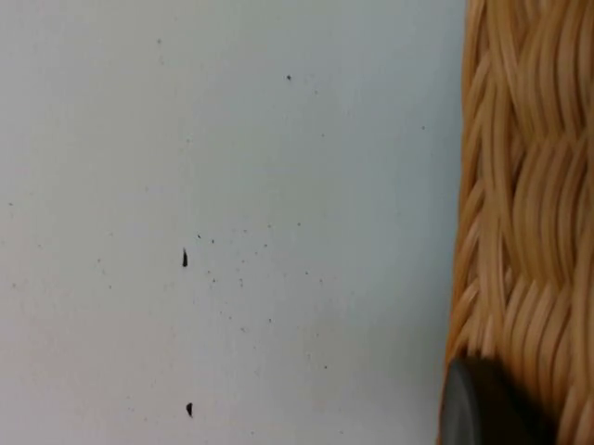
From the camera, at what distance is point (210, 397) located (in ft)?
0.67

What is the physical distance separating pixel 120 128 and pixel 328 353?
114 millimetres

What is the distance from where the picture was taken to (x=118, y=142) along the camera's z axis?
0.18 m

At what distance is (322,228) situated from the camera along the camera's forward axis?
21.8cm

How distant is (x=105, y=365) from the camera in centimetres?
18.8

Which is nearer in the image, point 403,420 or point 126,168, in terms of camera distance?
point 126,168

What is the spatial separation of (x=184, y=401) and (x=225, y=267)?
0.05 meters

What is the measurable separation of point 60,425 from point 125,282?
49 mm

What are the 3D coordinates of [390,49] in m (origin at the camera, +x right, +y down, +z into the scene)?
(0.035, -0.072, 0.225)

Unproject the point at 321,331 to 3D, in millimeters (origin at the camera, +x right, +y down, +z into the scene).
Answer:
(8, 39, 222)

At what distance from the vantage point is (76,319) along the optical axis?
0.597 feet

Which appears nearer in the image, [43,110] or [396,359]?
[43,110]

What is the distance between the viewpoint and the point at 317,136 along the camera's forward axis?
21.3 centimetres

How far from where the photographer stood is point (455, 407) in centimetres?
10.9

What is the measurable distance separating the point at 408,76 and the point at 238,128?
78 mm

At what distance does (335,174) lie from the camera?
21.8 cm

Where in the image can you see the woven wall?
[524,213]
